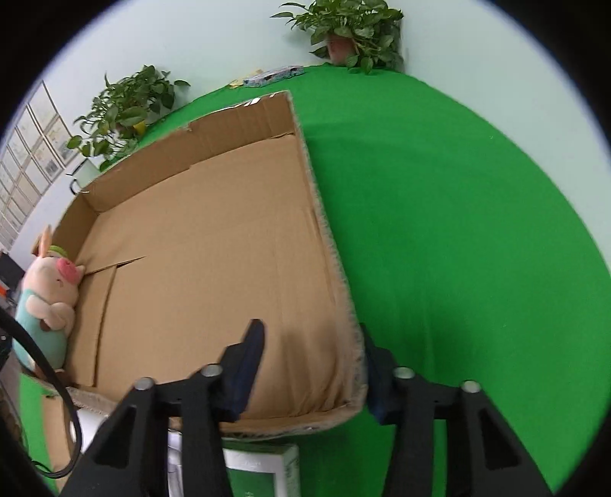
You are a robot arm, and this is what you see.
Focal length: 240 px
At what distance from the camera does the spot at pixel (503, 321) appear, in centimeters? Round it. 13 cm
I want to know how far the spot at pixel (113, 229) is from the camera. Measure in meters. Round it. 0.28 m
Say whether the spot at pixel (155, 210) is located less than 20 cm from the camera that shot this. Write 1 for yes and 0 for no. 0
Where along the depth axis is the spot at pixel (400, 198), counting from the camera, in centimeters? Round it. 21 cm
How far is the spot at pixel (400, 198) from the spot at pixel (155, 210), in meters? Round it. 0.31 m
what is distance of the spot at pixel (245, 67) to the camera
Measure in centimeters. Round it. 72 cm
